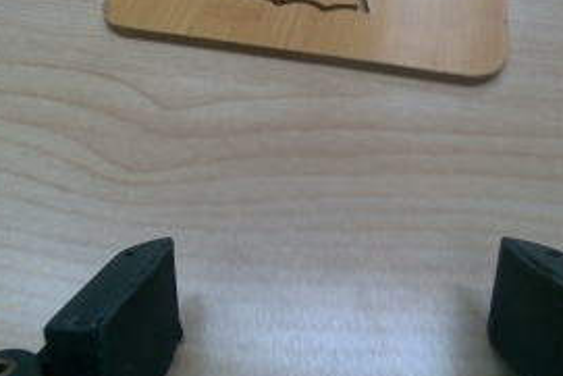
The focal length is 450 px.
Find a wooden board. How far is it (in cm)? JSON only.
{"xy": [433, 32], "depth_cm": 15.2}
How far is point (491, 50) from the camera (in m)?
0.148
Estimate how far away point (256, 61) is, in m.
0.150
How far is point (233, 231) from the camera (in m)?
0.119
